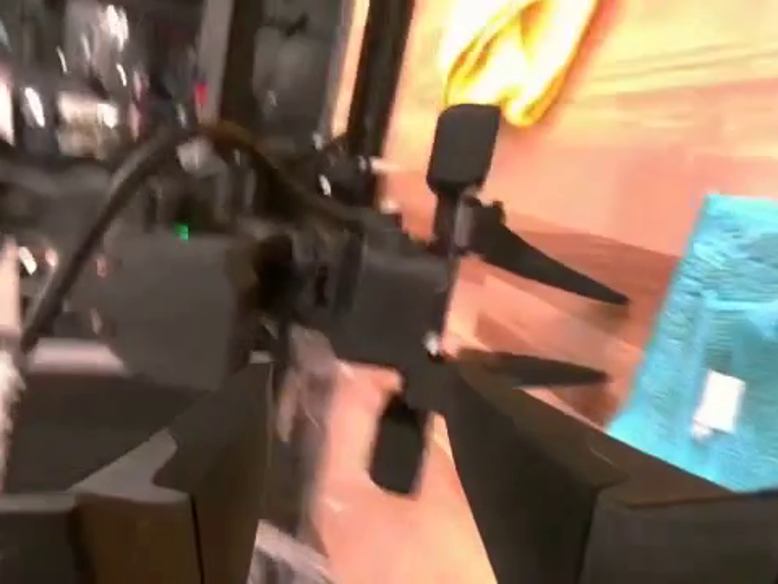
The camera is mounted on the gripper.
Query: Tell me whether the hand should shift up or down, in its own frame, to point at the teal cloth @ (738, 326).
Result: down
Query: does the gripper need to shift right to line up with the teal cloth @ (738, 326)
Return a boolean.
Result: true
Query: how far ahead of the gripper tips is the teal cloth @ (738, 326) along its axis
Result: 8.5 centimetres
